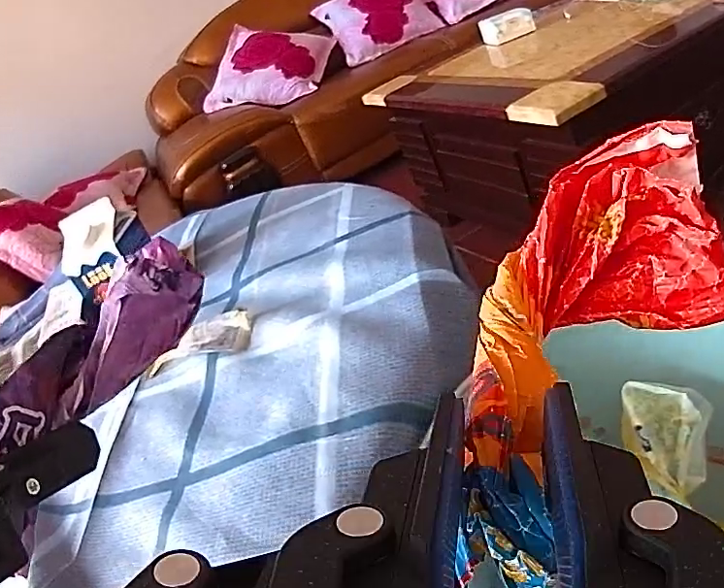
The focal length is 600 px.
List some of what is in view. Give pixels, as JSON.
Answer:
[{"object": "purple bag", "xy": [136, 319]}]

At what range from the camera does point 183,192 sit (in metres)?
2.005

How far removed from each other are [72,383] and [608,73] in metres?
1.107

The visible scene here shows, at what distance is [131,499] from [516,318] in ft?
0.963

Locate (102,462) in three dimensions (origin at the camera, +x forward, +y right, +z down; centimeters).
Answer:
(38.1, -18.6, 11.6)

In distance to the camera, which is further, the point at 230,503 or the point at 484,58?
the point at 484,58

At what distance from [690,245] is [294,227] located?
1.383 ft

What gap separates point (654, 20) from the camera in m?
1.218

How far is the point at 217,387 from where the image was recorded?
393 millimetres

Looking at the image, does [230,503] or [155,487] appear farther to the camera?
[155,487]

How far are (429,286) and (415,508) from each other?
0.912 ft

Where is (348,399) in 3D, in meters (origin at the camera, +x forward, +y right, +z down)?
(0.308, -0.008, 0.054)

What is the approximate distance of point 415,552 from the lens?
76 mm

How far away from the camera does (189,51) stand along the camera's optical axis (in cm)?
252.1

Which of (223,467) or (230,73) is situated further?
(230,73)

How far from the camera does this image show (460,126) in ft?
4.306

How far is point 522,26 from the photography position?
1483mm

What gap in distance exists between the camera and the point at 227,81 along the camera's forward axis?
7.580 ft
